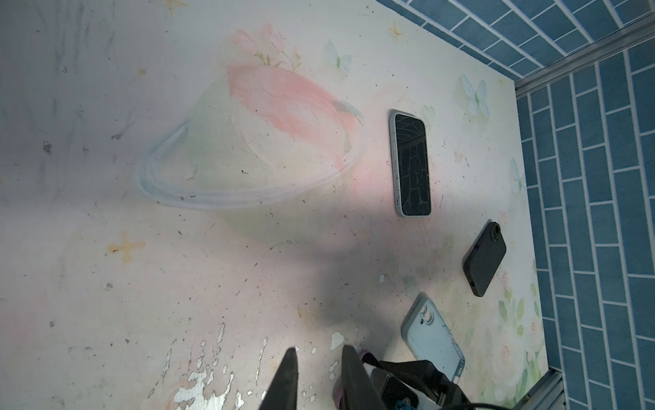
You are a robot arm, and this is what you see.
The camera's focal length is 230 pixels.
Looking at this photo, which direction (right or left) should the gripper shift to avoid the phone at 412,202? Left
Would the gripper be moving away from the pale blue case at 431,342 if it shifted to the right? No
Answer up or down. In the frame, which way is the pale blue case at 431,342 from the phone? Down
